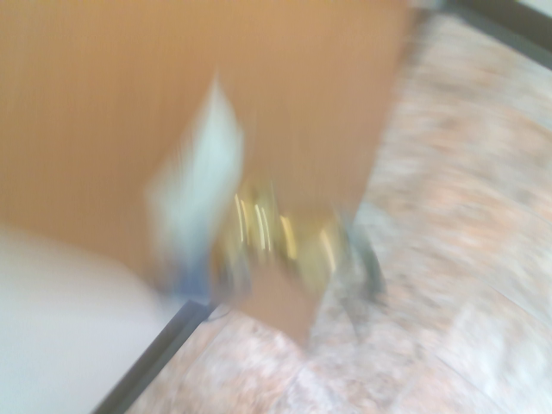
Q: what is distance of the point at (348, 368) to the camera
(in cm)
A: 115.7 centimetres.
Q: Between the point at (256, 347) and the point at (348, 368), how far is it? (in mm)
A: 210 millimetres.
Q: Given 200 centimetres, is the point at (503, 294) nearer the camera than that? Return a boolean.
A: True
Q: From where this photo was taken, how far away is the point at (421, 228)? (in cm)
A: 122.9 centimetres.
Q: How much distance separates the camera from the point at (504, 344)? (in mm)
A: 1142 millimetres.
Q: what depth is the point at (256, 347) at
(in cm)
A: 118.9 centimetres.
